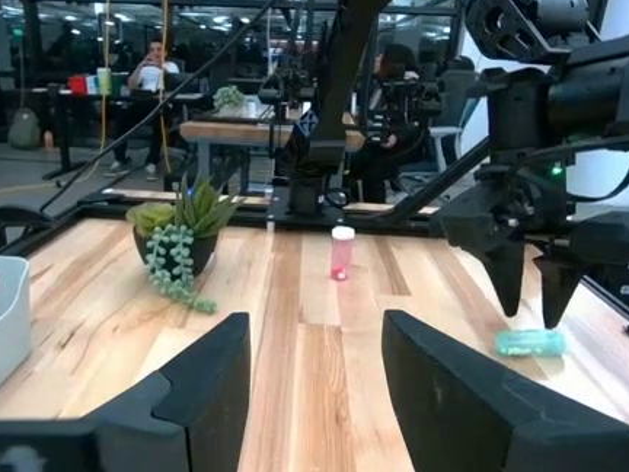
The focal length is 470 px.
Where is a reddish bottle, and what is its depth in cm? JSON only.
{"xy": [342, 254], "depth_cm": 58.4}
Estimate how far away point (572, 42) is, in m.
0.358
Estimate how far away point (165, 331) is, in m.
0.457
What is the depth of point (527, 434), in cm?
5.6
